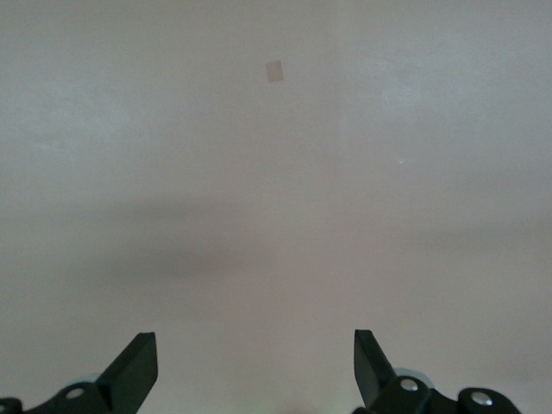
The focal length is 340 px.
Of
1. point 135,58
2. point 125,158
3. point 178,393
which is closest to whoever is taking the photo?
point 135,58

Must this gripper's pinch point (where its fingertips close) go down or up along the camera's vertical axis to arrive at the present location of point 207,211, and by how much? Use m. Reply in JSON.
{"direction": "up", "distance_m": 0.061}

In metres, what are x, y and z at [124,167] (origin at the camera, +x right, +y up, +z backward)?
(-0.252, 0.070, -0.545)

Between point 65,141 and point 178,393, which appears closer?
point 65,141

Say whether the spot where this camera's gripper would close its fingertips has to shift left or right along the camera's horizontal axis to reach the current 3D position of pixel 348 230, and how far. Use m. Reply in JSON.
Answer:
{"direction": "right", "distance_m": 0.128}

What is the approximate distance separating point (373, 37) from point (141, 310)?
1.961ft

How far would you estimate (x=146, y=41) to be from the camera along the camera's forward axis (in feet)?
1.65

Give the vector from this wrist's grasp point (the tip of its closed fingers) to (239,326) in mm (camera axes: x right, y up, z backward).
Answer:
(-61, -148, -441)

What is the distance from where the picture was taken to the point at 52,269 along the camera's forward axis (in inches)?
23.08

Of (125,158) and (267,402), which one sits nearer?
(125,158)

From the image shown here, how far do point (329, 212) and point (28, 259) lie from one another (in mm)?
531

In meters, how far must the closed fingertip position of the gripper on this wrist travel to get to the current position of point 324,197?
0.41

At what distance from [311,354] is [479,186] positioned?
41.1cm

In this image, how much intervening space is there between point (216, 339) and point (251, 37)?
20.26 inches

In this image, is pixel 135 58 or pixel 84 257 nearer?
pixel 135 58

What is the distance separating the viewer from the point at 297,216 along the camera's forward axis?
55.9 centimetres

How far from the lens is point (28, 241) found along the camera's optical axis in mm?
575

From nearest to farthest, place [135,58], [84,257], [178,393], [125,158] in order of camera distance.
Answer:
[135,58]
[125,158]
[84,257]
[178,393]

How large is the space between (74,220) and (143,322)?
0.711 feet

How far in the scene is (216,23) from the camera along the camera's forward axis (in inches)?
19.51

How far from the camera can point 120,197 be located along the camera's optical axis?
0.56 metres

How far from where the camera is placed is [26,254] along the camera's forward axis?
58.1 cm

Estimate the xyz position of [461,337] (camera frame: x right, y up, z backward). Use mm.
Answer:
(333, -231, -603)

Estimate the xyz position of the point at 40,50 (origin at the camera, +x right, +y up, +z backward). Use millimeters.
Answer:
(-365, 245, -507)

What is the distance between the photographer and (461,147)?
52.9 centimetres

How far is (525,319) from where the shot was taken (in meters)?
0.59
